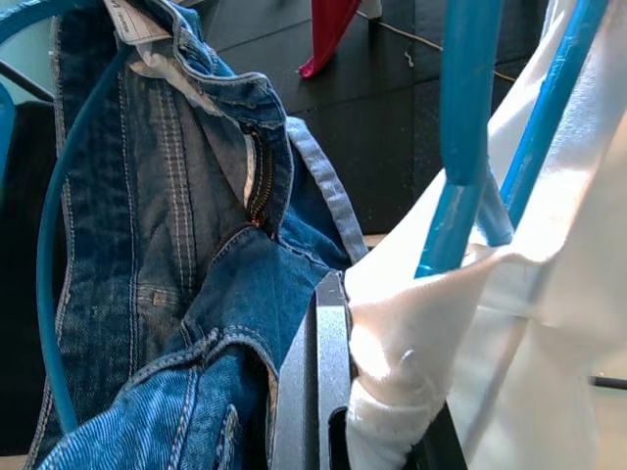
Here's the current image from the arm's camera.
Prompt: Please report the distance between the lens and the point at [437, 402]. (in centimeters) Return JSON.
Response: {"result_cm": 6.4}

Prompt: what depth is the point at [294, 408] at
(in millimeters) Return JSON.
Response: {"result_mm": 66}

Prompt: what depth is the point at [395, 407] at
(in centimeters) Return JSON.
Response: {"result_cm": 6.3}

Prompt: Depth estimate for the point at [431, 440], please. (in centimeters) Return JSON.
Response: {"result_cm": 6.2}

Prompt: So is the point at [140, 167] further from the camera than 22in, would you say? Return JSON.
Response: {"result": false}

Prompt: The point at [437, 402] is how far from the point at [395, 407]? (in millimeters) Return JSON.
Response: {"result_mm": 7}

